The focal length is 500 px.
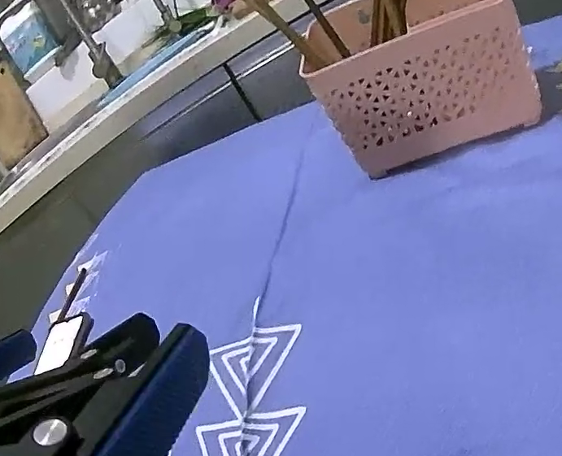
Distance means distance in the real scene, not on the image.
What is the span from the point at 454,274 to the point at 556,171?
9.8cm

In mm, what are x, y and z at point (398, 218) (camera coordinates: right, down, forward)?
(83, -7, 347)

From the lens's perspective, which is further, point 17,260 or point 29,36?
point 29,36

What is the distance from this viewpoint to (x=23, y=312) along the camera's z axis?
3.288 ft

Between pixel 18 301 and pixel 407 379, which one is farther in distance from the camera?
pixel 18 301

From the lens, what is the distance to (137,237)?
0.598 metres

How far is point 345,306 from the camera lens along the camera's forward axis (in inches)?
12.53

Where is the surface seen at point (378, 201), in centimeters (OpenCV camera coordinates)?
(7.4, -2.0, 37.4)

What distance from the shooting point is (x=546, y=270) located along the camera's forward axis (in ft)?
0.798

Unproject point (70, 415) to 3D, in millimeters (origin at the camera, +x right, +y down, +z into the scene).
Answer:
(-72, 60, 146)

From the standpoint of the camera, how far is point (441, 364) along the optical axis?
0.807 ft

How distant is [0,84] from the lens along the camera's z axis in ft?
4.123

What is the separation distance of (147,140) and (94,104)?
1.421ft

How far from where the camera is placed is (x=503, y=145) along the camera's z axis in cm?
33.6

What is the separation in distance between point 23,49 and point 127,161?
0.690 meters

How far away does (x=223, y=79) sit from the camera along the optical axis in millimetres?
832

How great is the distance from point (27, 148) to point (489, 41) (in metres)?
1.377

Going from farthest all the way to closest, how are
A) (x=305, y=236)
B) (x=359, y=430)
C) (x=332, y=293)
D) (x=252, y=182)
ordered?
(x=252, y=182), (x=305, y=236), (x=332, y=293), (x=359, y=430)

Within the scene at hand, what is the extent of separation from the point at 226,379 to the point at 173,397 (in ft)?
0.777

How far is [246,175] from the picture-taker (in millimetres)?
550

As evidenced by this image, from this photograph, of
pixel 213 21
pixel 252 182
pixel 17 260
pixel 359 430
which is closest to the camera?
pixel 359 430

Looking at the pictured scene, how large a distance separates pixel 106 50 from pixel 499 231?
1129 mm

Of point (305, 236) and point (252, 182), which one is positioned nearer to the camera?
point (305, 236)
